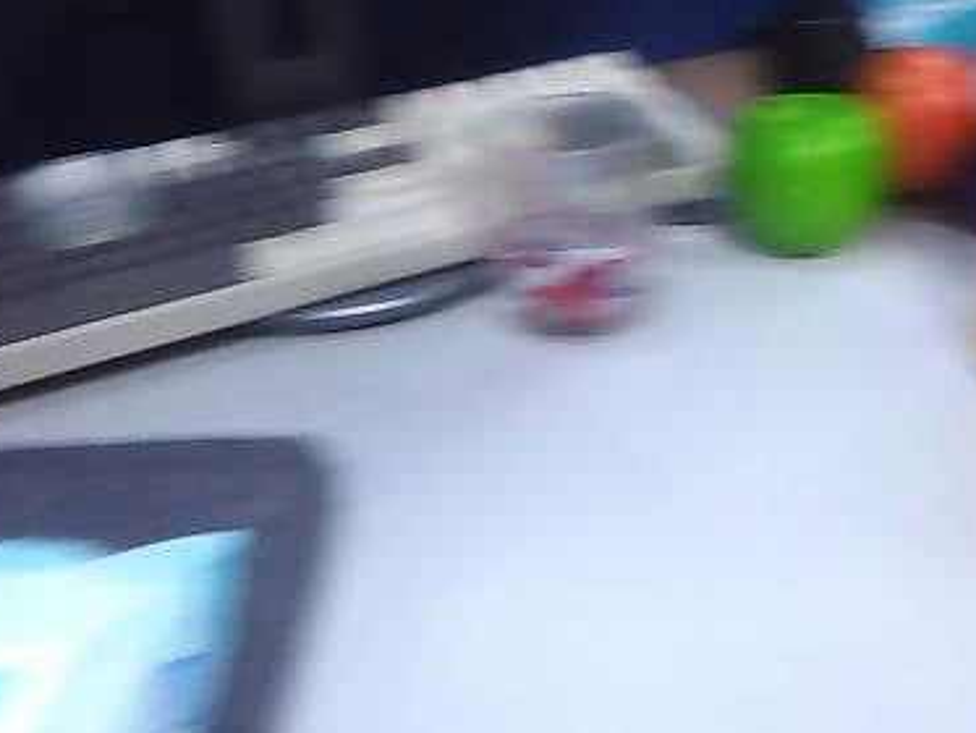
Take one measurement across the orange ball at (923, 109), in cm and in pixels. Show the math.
Actual size ~ 7.2 cm
Opposite edges: (923, 48), (923, 189)
Apparent size = 189 - 48 = 141 px
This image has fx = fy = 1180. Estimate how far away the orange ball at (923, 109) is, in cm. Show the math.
Distance = focal length * actual size / apparent size = 1180 * 7.2 / 141 = 60.3 cm
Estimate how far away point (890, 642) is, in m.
0.355
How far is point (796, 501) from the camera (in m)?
0.415
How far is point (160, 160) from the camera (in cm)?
57.9
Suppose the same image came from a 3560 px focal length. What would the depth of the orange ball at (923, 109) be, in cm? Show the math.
Distance = focal length * actual size / apparent size = 3560 * 7.2 / 141 = 181.8 cm
